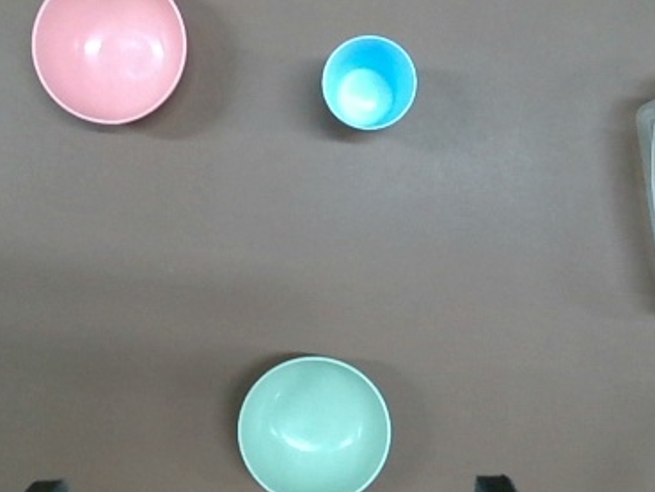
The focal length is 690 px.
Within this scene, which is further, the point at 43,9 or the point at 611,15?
the point at 611,15

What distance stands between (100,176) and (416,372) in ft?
1.154

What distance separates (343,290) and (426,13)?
26.9cm

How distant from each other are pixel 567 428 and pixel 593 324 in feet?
0.341

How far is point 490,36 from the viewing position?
63.5cm

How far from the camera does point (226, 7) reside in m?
0.633

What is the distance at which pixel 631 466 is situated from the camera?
0.662 meters

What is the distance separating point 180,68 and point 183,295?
0.210 m

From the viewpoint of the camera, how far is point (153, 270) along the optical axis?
2.136ft

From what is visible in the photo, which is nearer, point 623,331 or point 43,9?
point 43,9

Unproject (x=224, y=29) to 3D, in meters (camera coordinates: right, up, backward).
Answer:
(-0.096, 0.202, -0.635)

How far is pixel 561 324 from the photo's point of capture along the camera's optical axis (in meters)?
0.653

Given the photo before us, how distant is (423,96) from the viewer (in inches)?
25.15

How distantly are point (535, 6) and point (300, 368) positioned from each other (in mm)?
401

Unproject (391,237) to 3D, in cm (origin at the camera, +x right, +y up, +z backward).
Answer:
(6.0, 0.9, -64.8)

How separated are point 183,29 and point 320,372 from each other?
1.094 ft

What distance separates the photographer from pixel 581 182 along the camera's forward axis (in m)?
0.644

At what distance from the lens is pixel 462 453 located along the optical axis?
0.663 m

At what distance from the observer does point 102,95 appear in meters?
0.621

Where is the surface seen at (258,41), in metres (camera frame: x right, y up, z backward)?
(-0.065, 0.190, -0.636)
